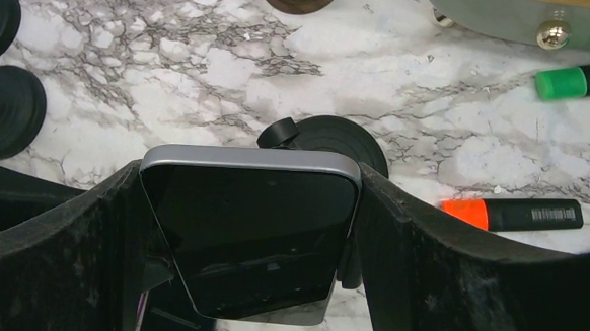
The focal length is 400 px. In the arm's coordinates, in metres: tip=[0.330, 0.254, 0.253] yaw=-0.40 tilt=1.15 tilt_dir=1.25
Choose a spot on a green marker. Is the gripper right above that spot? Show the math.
Green marker: at (557, 83)
Spot straight below the gripper: (253, 173)
Offset right in the image ~ 0.216 m
Offset up in the image ~ 0.097 m
Image right, in the arm's axes = (cos(yaw), sin(yaw)) = (cos(-0.40), sin(-0.40)) = (0.921, -0.389)
Image up, in the arm's axes = (-sin(yaw), cos(yaw)) = (0.389, 0.921)
Move = offset right * image right + offset up * image up = 0.216 * (0.921, -0.389) + 0.097 * (0.389, 0.921) = (0.237, 0.005) m
New position = tip + move = (0.330, 0.254) + (0.237, 0.005) = (0.567, 0.259) m
Length of the move = sqrt(0.237**2 + 0.005**2) = 0.237 m
Lined up (within 0.02 m)? 0.237 >= 0.02, so no
